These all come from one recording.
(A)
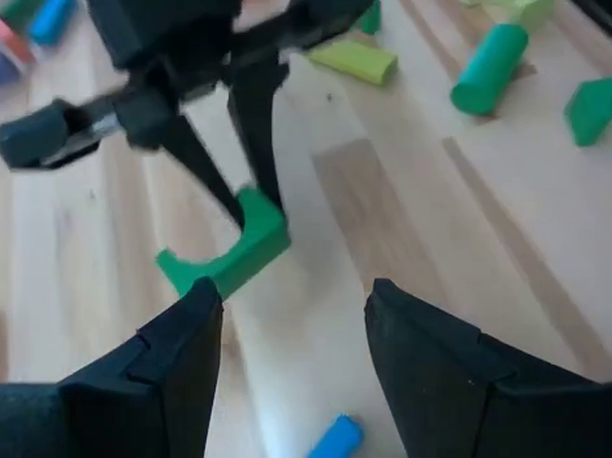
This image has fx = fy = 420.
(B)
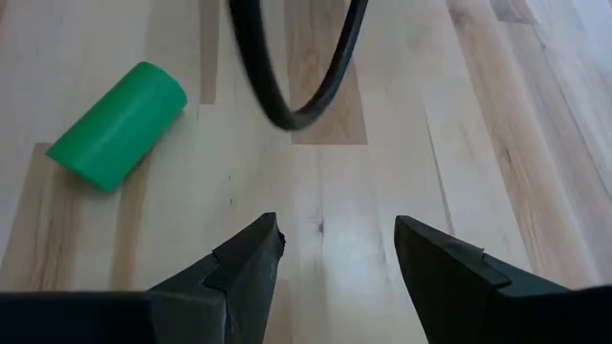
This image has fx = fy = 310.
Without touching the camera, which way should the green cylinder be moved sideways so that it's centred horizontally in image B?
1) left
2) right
2
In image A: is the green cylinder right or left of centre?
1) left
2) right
2
